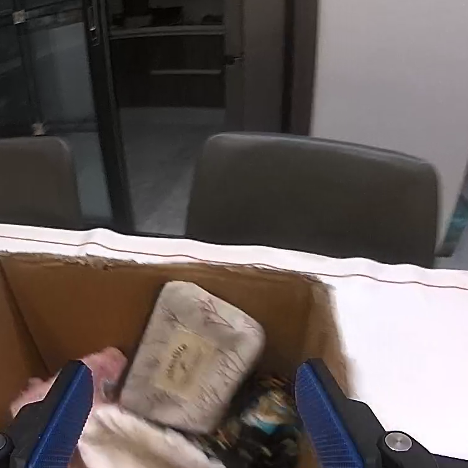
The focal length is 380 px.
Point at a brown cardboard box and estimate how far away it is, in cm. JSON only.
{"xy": [30, 314], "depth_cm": 28.6}
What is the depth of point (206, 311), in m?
0.234
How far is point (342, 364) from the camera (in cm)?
17.2
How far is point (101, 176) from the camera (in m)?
1.598
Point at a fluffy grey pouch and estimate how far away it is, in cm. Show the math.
Pixel: (199, 345)
Edges: (141, 339), (241, 380)
Span in the image = sqrt((241 - 141)^2 + (380 - 339)^2) = 108 px
Actual span ≈ 6.9 cm
Distance from the camera = focal length * actual span / span in the image = 380 * 6.9 / 108 = 24.3 cm
